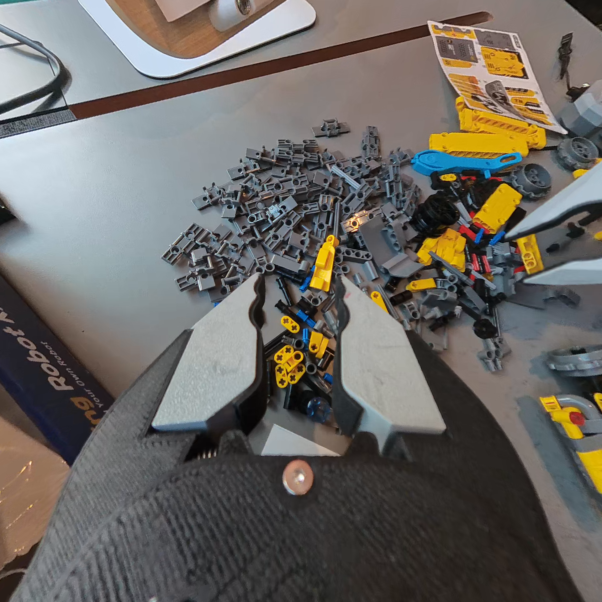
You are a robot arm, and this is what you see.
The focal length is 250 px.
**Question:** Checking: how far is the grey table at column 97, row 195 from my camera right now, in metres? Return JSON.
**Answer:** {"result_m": 0.206}

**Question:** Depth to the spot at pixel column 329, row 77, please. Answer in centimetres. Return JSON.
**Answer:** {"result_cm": 27.8}

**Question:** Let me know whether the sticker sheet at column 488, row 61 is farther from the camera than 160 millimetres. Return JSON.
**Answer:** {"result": true}

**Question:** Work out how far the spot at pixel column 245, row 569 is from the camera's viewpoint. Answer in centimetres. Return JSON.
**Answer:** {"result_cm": 3.9}

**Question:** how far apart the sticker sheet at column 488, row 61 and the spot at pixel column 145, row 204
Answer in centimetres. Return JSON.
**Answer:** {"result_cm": 43.8}

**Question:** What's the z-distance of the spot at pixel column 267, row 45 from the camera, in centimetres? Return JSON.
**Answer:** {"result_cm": 28.3}

